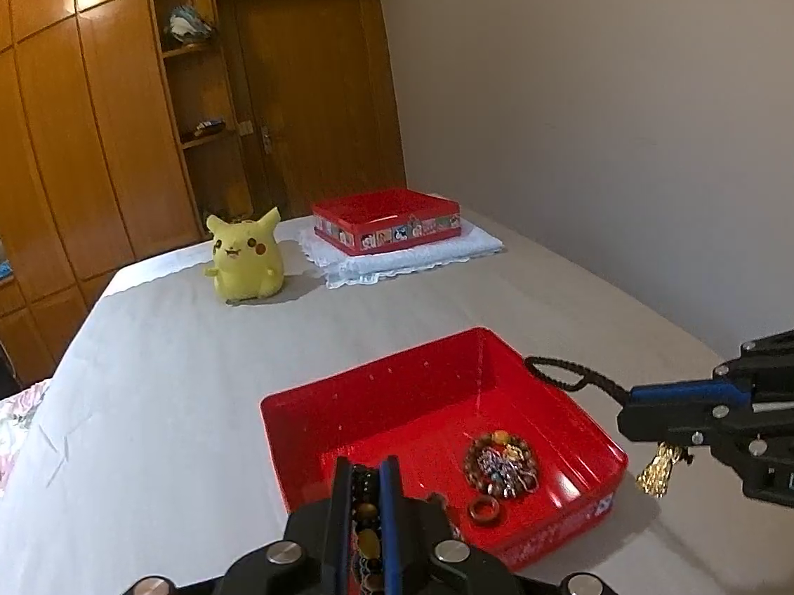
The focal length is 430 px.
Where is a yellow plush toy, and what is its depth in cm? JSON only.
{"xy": [246, 267], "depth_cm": 69.0}
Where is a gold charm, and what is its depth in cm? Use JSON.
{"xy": [655, 476], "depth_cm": 14.9}
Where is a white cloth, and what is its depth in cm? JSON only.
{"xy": [144, 464], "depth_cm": 43.5}
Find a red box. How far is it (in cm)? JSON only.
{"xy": [382, 220], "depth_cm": 76.8}
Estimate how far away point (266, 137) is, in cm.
237.3
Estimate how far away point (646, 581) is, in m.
0.25
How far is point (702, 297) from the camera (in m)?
0.88
